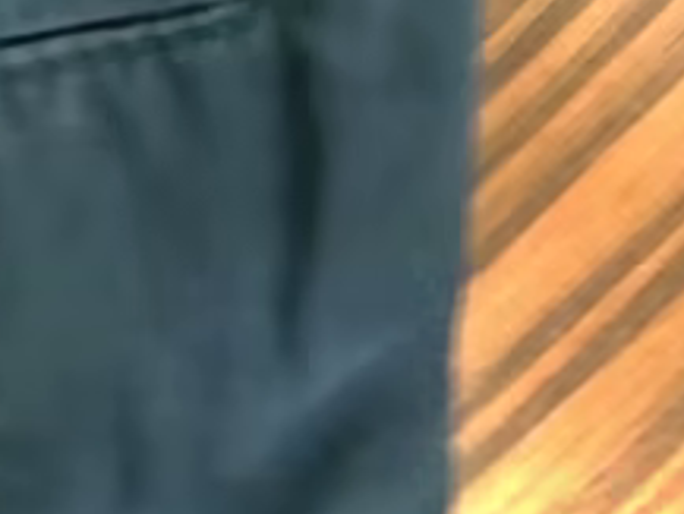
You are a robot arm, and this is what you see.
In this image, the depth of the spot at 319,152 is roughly 9.7 cm.
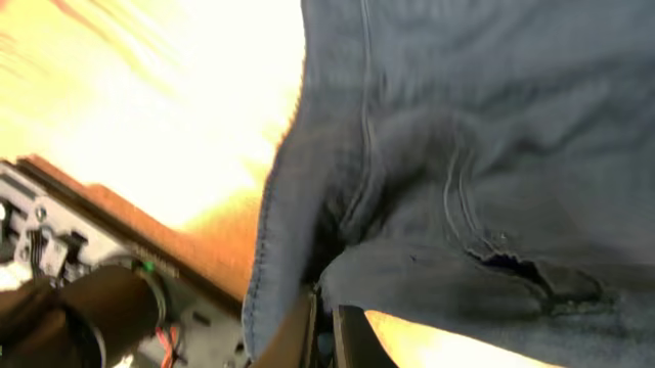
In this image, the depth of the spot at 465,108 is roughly 22.6 cm.
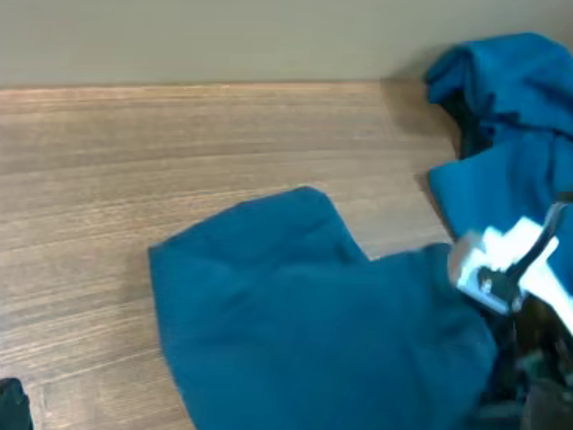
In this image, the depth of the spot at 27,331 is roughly 38.0 cm.
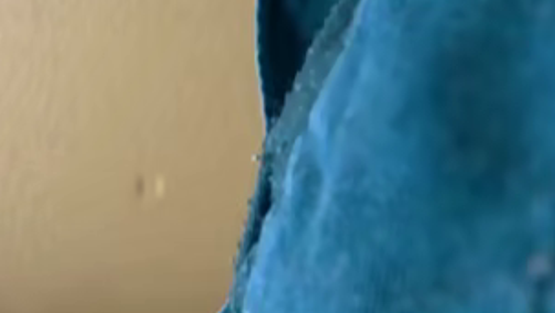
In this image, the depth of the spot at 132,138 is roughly 33.6 cm.
